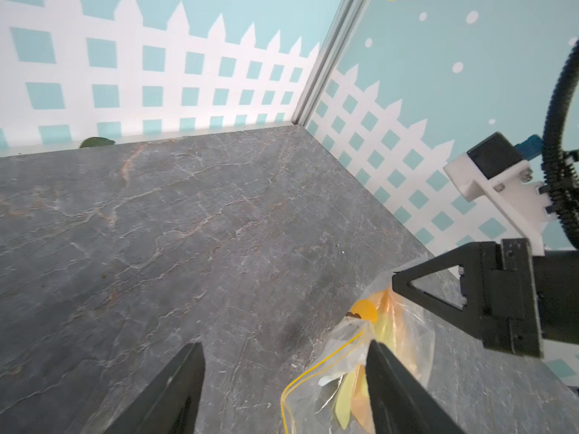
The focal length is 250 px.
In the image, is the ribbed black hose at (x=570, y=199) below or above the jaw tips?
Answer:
Above
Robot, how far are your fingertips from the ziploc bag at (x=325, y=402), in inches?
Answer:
7 in
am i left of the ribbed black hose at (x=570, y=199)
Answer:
Yes
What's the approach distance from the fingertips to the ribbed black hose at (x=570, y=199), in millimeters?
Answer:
100 mm
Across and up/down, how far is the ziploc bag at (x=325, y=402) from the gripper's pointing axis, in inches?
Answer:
2 in to the right, 7 in down
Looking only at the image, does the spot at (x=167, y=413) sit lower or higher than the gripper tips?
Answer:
Lower
